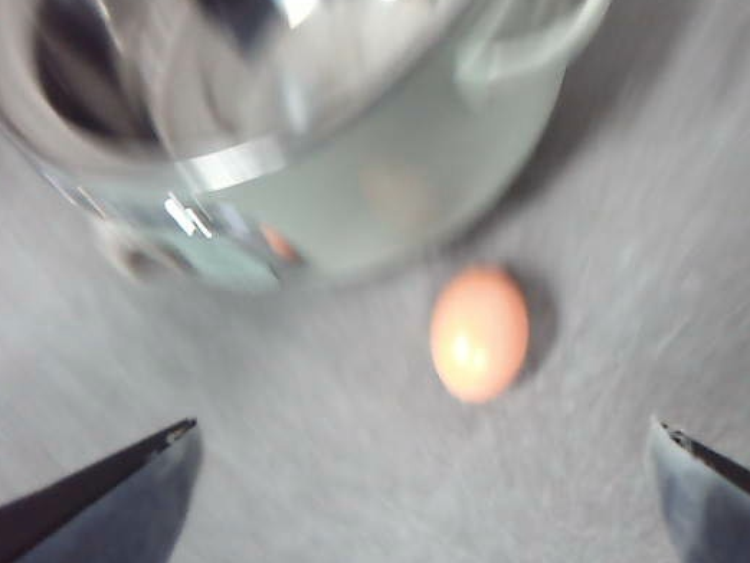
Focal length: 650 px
If we only count the gripper's forward direction, how far is the egg at (480,321) from the fingertips, in m?
0.138 m
Determine the left-right offset of the egg at (480,321) from the fingertips. Measure in m.
Right: 0.018 m
What's the left-right, up-down, front-back correction to get the jaws on the pot at (413,113), in m?
Left: 0.008 m; up: 0.056 m; forward: 0.113 m
